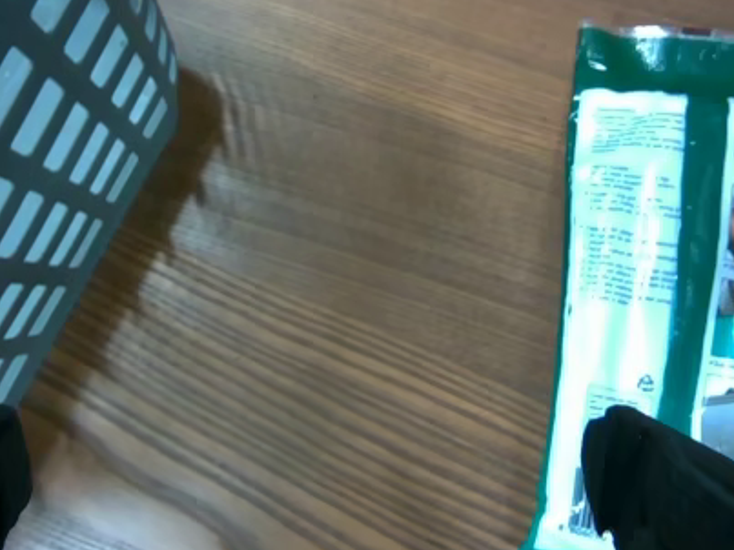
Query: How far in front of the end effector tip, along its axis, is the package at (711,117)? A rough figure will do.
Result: 9 inches
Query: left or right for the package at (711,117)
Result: right
